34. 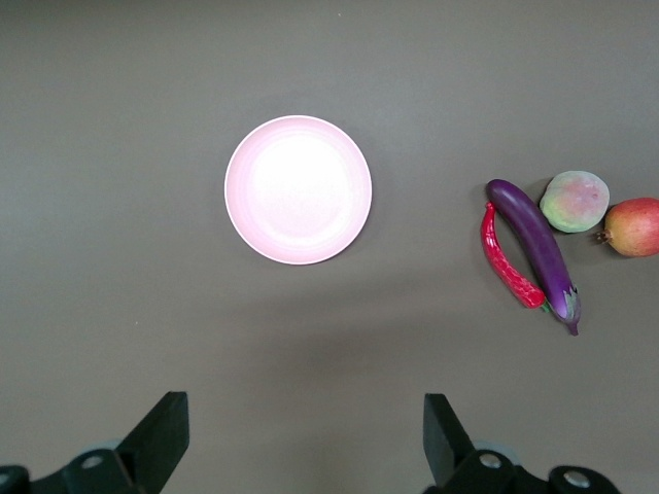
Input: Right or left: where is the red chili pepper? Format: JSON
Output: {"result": "right"}
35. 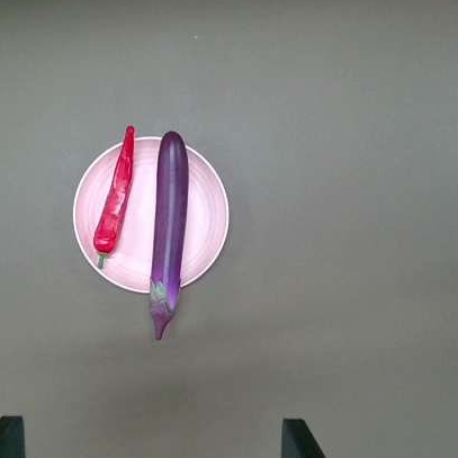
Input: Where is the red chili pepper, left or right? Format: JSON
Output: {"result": "left"}
